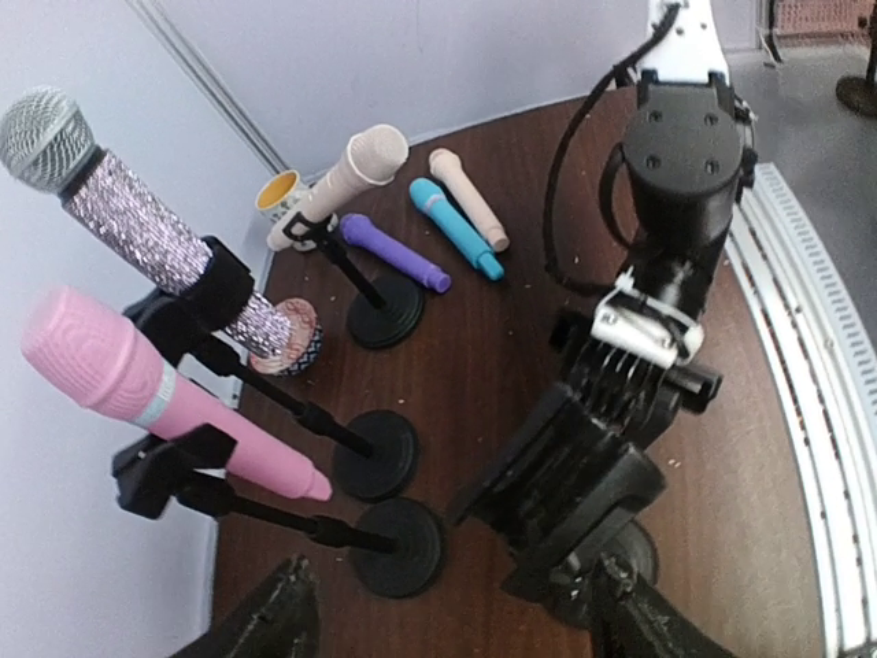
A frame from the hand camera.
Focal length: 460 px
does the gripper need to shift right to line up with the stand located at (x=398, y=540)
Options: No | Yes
No
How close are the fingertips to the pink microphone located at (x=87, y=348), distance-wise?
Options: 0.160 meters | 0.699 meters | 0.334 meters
0.160 meters
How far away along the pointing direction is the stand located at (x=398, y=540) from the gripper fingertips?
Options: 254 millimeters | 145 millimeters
254 millimeters
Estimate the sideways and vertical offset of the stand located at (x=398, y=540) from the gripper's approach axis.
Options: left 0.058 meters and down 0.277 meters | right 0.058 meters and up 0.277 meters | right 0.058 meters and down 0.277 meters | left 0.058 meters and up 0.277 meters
left 0.058 meters and down 0.277 meters
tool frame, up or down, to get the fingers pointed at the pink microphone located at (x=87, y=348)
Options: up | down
up
